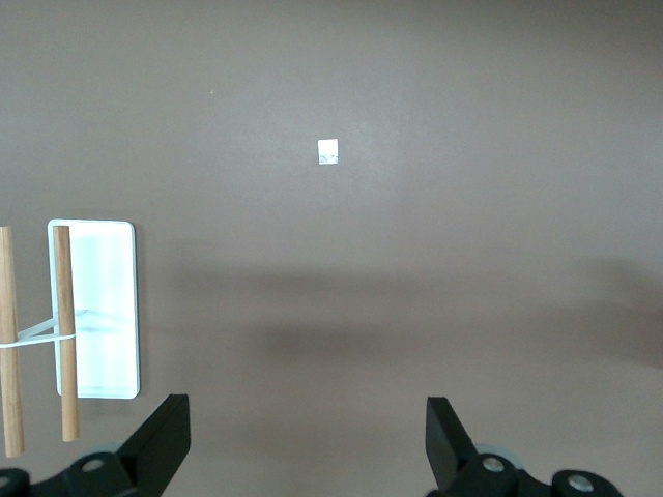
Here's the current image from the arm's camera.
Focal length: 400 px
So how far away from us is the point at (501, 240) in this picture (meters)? 0.536
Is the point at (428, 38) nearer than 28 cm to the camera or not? Nope.
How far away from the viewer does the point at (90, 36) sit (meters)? 0.491
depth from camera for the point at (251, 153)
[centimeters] 51.4
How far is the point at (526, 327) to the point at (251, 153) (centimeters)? 44.0
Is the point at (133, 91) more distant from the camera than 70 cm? Nope.
